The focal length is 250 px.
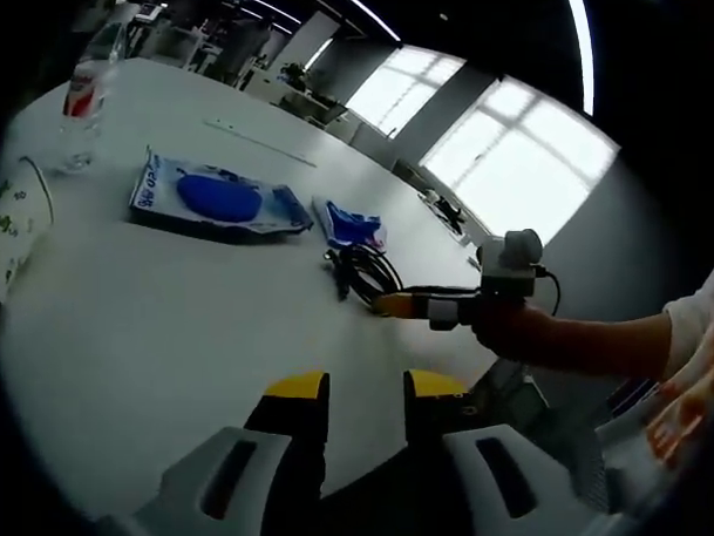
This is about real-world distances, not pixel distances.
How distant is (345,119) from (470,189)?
210.5cm

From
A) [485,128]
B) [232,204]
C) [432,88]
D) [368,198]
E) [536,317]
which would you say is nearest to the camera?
[536,317]

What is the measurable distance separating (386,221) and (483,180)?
2278 mm

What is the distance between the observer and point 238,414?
12.3 cm

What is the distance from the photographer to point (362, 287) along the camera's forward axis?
0.288 m

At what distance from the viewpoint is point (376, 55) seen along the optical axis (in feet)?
12.081

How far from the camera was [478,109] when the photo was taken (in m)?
2.337

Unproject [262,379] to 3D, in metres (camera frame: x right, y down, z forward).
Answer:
(-0.068, 0.079, 0.154)

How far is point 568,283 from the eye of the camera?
1.572 metres

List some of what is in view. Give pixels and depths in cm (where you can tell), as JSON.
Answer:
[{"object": "white table", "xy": [161, 325], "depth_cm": 12.5}, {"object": "coiled cable", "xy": [362, 270]}]

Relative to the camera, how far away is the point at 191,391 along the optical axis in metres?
0.113

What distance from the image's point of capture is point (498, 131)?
2169 millimetres

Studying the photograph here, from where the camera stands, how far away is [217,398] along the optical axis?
122mm

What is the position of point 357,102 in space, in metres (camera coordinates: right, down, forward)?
(-0.031, -3.088, 3.889)

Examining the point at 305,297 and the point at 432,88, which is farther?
the point at 432,88

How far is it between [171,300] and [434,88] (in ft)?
13.082

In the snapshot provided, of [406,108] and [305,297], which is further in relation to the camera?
[406,108]

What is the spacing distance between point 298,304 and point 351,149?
1093 mm
